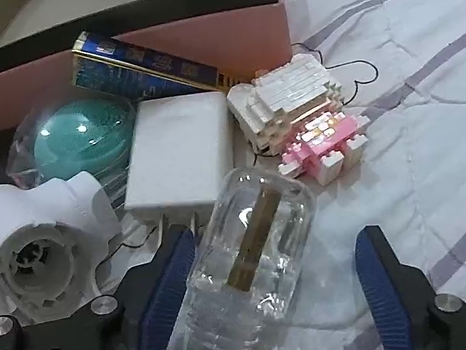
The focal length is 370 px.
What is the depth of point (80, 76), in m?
0.142
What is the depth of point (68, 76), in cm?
15.9
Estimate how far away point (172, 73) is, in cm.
15.0
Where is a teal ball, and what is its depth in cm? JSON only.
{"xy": [82, 136], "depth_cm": 14.5}
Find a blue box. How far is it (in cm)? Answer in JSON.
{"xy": [141, 69], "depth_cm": 14.5}
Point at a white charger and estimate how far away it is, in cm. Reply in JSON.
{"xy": [180, 157], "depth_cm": 13.6}
